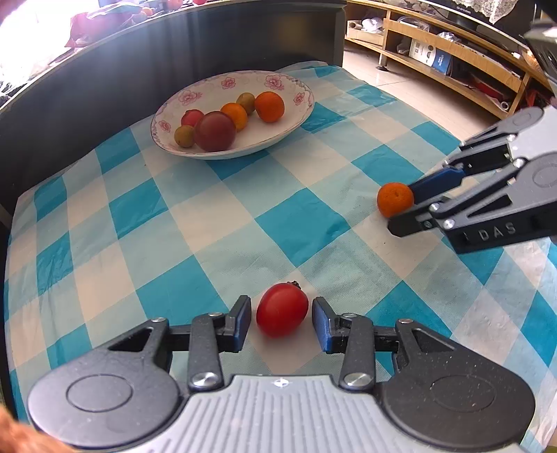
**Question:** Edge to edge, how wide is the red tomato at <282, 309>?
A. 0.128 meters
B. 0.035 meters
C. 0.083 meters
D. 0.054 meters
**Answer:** B

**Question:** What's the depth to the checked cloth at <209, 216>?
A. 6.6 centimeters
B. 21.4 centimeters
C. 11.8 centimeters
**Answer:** B

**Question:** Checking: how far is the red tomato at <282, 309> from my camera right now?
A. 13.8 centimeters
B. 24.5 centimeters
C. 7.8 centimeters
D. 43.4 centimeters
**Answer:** A

